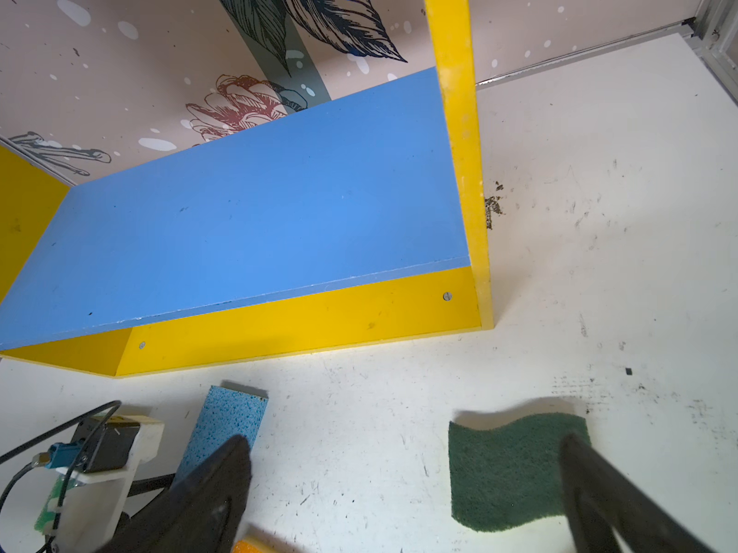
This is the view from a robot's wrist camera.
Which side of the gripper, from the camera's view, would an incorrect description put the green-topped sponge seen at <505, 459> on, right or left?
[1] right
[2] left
2
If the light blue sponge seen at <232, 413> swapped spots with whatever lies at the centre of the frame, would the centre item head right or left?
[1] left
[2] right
1
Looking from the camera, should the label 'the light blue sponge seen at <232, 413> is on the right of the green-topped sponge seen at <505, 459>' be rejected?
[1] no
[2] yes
2
